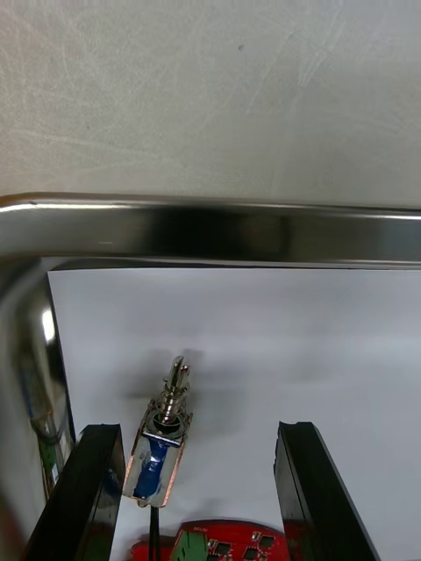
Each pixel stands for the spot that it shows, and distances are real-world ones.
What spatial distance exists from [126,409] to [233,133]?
0.303 feet

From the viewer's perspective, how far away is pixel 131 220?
0.203ft

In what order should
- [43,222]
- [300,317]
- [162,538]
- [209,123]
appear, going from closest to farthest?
[43,222]
[209,123]
[300,317]
[162,538]

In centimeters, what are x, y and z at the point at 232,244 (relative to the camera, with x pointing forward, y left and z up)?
(6.6, -0.6, 0.5)

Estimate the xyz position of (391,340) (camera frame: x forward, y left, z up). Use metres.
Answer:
(0.115, -0.064, -0.023)

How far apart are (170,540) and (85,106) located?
0.165 m

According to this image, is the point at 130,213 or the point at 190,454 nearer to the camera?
the point at 130,213

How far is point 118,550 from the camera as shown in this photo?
142 millimetres

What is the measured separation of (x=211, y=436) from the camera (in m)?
0.123

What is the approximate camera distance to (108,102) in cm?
8.2

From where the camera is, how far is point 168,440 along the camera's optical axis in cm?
10.5

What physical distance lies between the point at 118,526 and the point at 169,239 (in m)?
0.134

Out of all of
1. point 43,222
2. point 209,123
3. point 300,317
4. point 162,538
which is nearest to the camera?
point 43,222

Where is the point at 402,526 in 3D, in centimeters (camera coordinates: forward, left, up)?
(15.5, -9.1, -11.6)

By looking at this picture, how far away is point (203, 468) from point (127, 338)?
0.209ft

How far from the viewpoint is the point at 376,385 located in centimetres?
12.2

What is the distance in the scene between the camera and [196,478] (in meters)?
0.131

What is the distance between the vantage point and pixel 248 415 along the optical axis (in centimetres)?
12.1

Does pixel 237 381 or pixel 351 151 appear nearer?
pixel 351 151

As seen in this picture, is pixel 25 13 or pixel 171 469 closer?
pixel 25 13

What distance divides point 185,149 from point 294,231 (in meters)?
0.039

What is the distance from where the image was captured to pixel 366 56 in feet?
0.274
